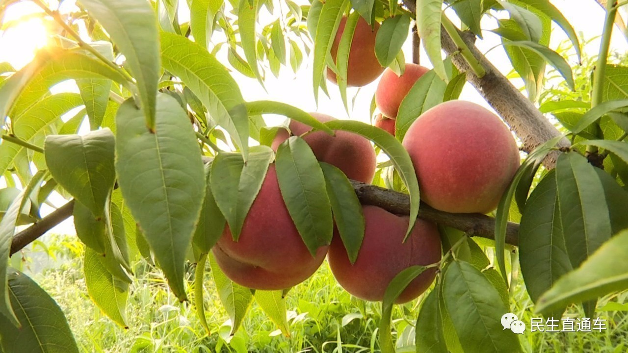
To fit around the ripe peach seen at (267, 245), the fingers should spread 76 mm.
Width-wise, the cluster of peaches seen at (441, 169) comes in at 212 mm.
Of the ripe peach seen at (267, 245) and the green leaf seen at (163, 181), the one with the larger depth is the ripe peach.
The span of the green leaf seen at (163, 181) from edge to edge is 41 mm.
Seen from the camera, the cluster of peaches seen at (441, 169) lies at a depth of 470 mm.
